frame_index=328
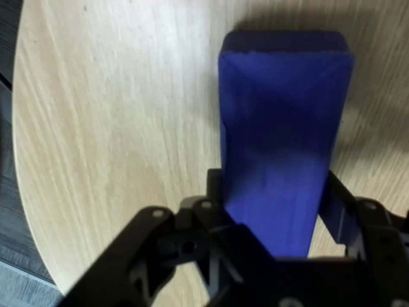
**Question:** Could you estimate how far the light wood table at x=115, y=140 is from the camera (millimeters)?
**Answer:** approx. 197 mm

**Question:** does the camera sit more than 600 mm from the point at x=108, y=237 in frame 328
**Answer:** no

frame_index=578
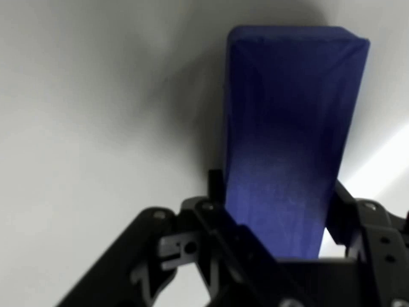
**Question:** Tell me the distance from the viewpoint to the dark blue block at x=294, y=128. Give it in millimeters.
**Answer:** approx. 130 mm

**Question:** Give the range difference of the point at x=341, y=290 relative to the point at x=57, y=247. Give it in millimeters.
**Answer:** approx. -119 mm

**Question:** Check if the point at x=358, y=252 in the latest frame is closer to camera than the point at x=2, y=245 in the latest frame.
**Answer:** yes

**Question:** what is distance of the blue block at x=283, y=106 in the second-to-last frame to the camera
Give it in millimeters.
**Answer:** approx. 126 mm

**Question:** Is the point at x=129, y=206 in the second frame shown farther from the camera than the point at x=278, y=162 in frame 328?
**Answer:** yes

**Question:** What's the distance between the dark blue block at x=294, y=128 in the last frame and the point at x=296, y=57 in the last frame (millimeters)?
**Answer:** approx. 29 mm

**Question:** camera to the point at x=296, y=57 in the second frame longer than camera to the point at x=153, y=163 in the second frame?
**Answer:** no

